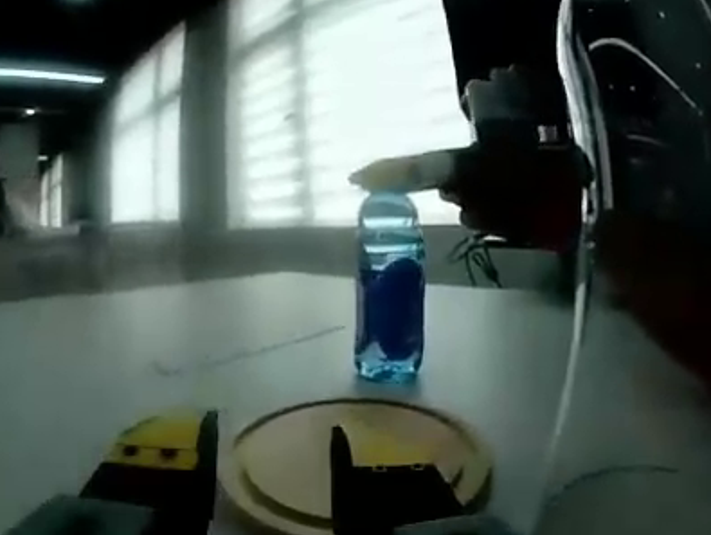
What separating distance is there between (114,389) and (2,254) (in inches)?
28.97

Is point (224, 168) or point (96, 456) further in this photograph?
point (224, 168)

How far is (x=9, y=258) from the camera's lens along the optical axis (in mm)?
659

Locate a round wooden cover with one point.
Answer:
(396, 445)

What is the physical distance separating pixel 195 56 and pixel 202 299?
97.49 inches

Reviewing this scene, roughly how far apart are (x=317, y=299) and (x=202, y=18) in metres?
2.737

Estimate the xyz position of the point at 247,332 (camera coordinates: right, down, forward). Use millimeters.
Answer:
(-159, 98, 547)

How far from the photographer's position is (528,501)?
6.80 inches

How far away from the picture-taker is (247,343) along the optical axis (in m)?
0.493

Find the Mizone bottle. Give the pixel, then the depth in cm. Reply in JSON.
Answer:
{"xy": [389, 296], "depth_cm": 34.6}

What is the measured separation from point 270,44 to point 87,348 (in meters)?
2.091

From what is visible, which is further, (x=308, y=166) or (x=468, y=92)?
(x=308, y=166)

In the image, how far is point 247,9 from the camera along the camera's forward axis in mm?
2039

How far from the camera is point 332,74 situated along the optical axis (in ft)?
5.588

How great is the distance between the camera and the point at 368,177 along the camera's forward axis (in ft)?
1.125

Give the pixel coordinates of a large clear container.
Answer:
[639, 287]

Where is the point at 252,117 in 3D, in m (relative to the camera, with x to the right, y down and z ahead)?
(-0.579, -0.877, 2.053)

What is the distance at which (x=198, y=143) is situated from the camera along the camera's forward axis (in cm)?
238.9

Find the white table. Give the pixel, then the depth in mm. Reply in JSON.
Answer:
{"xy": [27, 395], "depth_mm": 246}

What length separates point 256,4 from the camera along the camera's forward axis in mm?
1991

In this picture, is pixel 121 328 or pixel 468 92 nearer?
pixel 468 92
